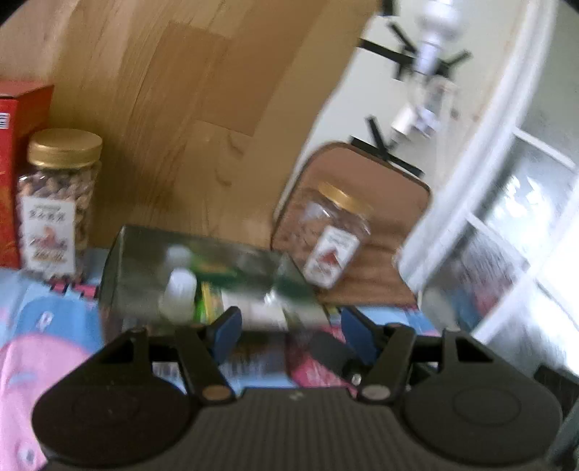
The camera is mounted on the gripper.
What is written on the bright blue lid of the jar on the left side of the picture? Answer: The lid is gold-coloured, not blue.
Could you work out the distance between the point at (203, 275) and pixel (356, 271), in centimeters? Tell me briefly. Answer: About 38.0 cm.
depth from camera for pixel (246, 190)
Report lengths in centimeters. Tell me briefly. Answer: 40.8 cm from the camera.
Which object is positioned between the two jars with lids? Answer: The open bin holding several items.
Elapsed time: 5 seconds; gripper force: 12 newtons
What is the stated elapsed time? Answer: 5 seconds.
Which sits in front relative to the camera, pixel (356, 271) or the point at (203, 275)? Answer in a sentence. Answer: That's the point at (203, 275).
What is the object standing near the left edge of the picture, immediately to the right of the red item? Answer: It is a jar with a gold-coloured lid and a white label.
